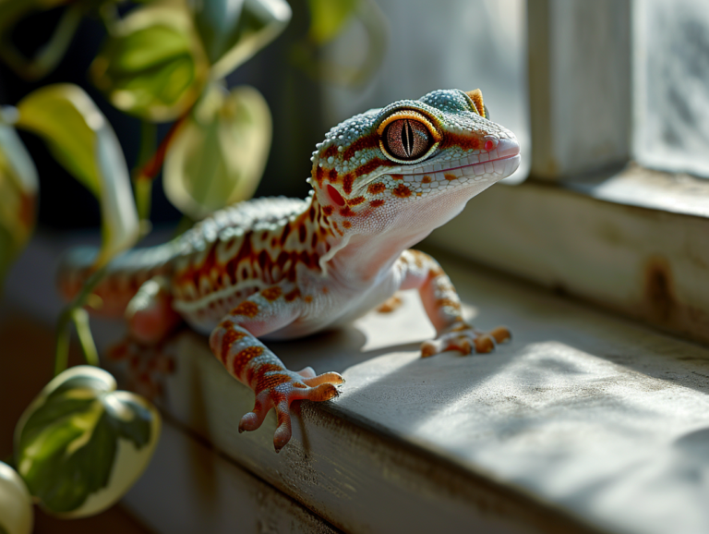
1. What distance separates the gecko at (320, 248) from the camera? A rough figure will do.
179 mm.
